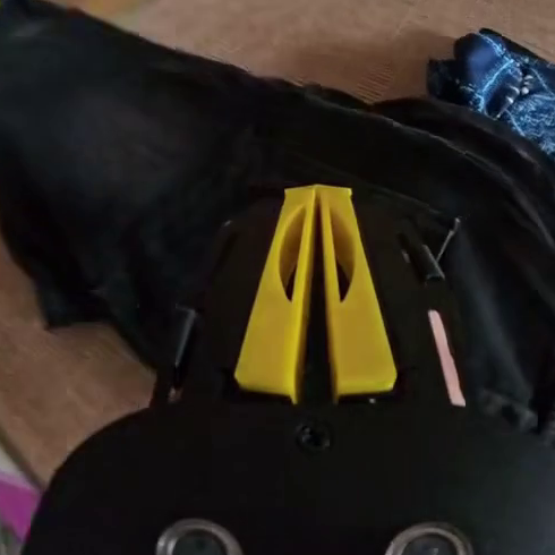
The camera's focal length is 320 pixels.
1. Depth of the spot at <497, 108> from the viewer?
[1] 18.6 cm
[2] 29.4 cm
2
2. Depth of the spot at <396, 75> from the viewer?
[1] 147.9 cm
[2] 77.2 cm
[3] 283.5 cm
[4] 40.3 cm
4
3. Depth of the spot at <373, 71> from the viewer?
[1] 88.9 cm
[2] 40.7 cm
2
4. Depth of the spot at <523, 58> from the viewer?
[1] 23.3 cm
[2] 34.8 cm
2
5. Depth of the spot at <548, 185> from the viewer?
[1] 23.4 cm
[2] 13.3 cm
1
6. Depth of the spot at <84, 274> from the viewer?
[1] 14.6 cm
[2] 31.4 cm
2
